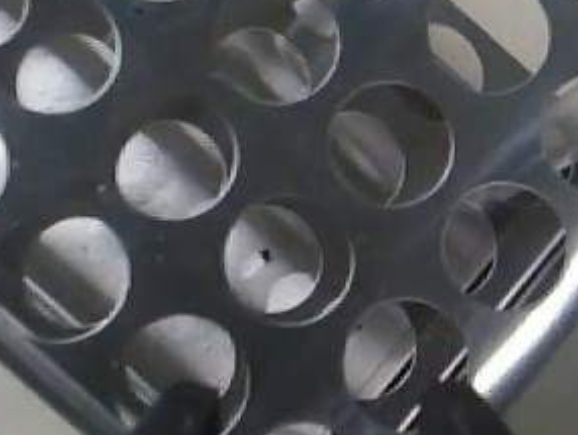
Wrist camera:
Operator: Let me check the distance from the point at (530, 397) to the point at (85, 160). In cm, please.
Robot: 14.0cm.
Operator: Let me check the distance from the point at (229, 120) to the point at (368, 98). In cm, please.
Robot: 2.6cm.
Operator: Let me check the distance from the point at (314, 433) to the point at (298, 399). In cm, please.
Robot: 0.6cm.
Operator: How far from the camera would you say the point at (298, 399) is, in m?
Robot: 0.165m.
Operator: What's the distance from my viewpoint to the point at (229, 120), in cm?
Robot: 16.8cm.
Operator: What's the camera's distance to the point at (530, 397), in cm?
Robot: 25.3cm.
